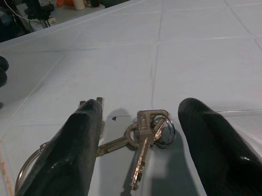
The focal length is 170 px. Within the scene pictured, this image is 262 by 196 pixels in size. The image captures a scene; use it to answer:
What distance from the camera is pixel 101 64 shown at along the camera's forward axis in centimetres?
17.8

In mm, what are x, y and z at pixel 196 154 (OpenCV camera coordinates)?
(34, 30, 85)

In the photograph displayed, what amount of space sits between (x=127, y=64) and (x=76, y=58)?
0.206 feet

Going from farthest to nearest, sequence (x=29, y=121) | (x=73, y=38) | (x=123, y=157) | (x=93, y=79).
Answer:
1. (x=73, y=38)
2. (x=93, y=79)
3. (x=29, y=121)
4. (x=123, y=157)

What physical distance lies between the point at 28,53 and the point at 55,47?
3.3 cm

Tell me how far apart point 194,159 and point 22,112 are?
0.443 ft

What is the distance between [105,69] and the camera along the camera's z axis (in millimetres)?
170

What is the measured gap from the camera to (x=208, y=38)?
0.200 metres

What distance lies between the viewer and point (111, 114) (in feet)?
0.422

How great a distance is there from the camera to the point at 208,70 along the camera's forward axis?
0.511 ft

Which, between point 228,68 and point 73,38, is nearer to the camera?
point 228,68

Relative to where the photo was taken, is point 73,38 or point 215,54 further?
point 73,38

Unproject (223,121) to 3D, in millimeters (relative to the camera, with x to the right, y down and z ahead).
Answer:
(38, 11, 69)

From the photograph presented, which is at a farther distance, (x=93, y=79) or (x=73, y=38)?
(x=73, y=38)

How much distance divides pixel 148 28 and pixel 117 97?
5.38 inches

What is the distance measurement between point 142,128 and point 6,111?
118mm

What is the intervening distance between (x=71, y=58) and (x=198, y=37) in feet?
0.503

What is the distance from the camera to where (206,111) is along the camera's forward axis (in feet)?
0.259

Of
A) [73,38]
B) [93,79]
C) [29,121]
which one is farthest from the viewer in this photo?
[73,38]

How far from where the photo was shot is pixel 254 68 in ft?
0.507

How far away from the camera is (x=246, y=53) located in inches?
6.77

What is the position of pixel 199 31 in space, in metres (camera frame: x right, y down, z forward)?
(0.088, -0.085, 0.214)

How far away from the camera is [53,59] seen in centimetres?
19.2
